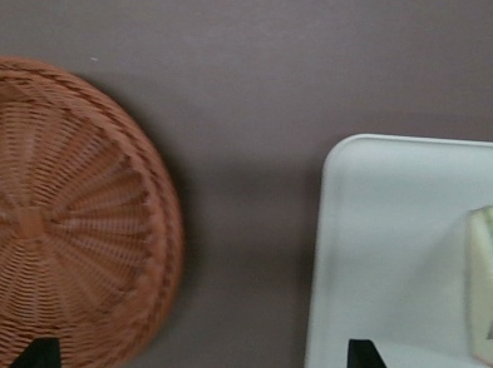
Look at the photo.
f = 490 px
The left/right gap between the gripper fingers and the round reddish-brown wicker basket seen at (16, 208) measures 8 in to the left.
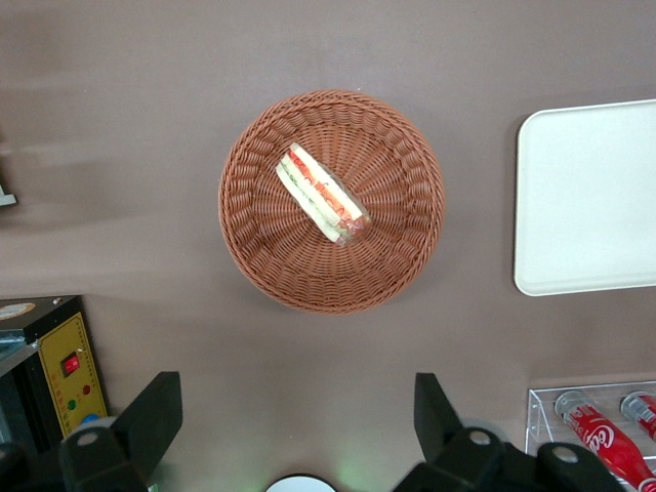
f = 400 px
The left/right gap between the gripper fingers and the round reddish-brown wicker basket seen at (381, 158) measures 3 in to the right.
